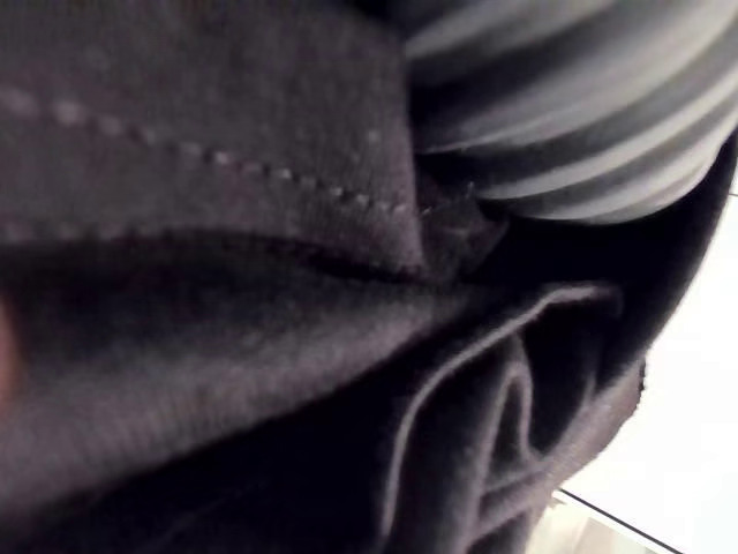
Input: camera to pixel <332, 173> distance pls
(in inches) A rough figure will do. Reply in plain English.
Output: Pixel <332, 173> is at a depth of 2 inches.
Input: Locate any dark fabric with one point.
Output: <290, 347>
